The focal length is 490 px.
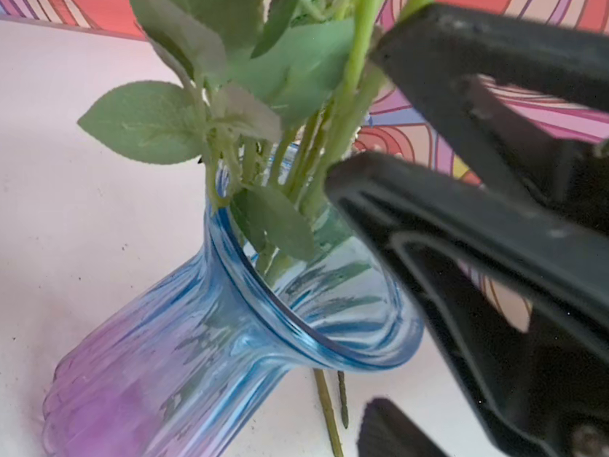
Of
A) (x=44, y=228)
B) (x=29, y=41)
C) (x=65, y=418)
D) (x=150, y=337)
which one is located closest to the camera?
(x=150, y=337)

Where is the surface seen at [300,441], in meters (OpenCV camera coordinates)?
(-0.011, 0.156, 0.434)

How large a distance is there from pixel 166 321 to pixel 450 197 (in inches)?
6.79

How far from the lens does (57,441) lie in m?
0.278

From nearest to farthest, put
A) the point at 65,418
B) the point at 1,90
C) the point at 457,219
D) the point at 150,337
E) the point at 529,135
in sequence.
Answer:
the point at 457,219, the point at 529,135, the point at 150,337, the point at 65,418, the point at 1,90

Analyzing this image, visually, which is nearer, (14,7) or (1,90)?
(1,90)

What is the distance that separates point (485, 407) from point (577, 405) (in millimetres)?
16

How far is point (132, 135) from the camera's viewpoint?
0.138 meters

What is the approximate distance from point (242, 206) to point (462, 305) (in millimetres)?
79

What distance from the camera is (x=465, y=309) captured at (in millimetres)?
105

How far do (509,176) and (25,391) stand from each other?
0.304 meters

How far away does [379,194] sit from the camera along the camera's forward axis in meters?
0.083

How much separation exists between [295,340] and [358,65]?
90mm

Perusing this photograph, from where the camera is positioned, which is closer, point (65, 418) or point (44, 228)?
point (65, 418)

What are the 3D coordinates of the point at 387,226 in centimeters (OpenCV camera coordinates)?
(1.3, -0.1, 9.2)

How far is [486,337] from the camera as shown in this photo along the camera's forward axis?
4.37 inches

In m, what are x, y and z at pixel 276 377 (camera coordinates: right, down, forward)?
(-0.015, 0.058, 0.225)

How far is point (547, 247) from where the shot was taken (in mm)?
79

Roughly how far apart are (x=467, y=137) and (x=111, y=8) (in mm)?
622

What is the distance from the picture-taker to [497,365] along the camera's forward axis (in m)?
0.114

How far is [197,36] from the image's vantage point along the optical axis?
111mm

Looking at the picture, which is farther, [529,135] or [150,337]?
[150,337]

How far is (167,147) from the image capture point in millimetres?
142
